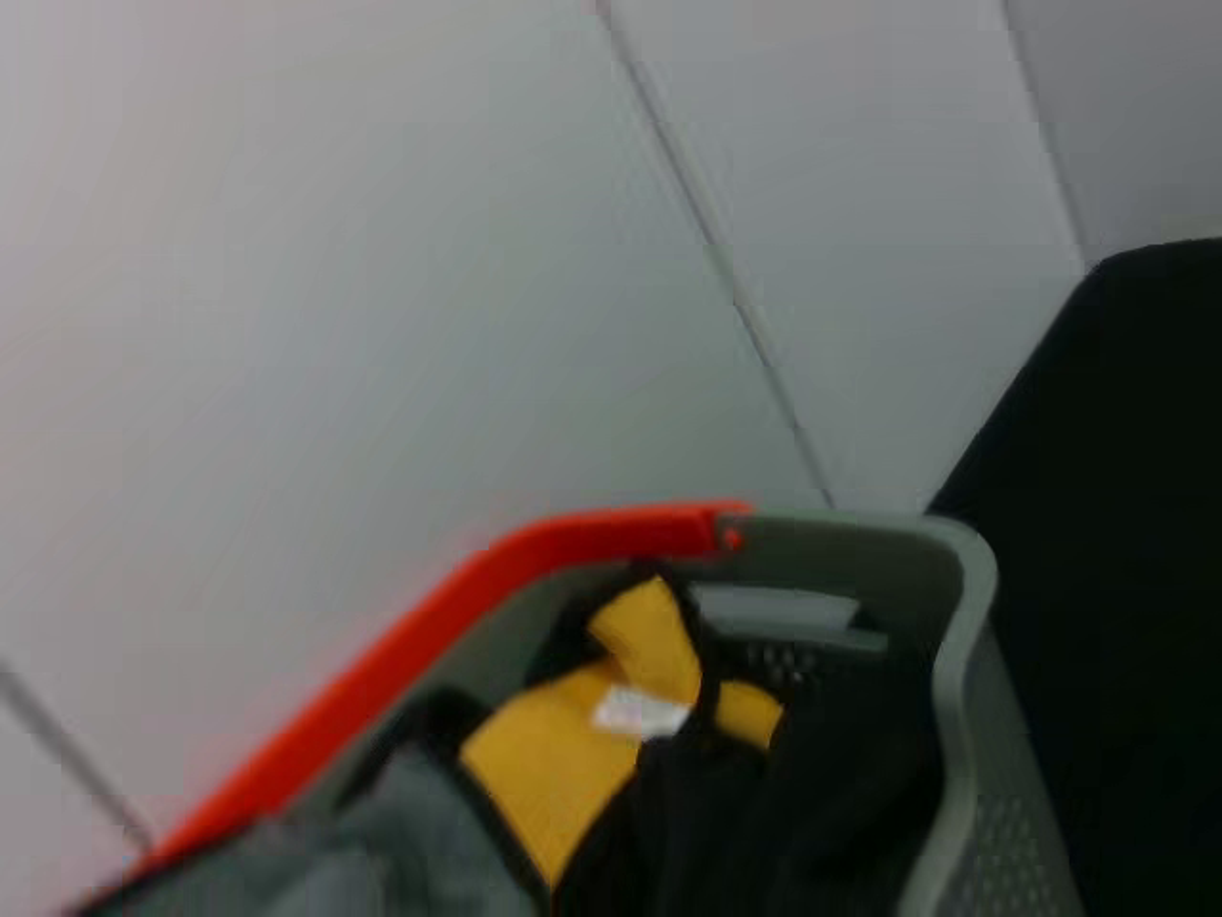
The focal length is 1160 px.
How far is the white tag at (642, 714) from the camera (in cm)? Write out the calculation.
Actual span ≈ 3.0 cm
Endpoints: (598, 705), (682, 723)
Apparent span = √((682 - 598)² + (723 - 705)²) = 86 px
Depth = focal length · actual span / apparent span = 1160 · 3.0 / 86 = 40.5 cm
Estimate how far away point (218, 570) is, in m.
0.418
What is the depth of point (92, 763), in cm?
38.9
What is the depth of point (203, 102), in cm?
40.7
